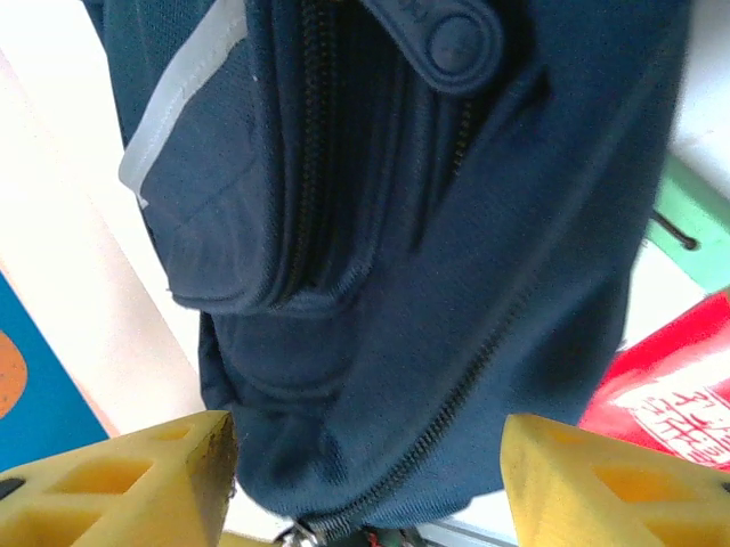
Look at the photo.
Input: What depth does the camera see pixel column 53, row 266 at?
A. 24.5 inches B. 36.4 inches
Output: A.
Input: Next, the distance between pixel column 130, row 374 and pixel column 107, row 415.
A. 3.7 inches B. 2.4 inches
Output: B.
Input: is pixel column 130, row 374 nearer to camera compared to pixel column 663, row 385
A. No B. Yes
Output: A.
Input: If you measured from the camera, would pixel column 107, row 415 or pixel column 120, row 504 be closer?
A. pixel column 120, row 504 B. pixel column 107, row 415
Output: A.
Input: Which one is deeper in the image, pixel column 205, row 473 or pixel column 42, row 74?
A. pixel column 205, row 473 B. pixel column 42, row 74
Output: B.
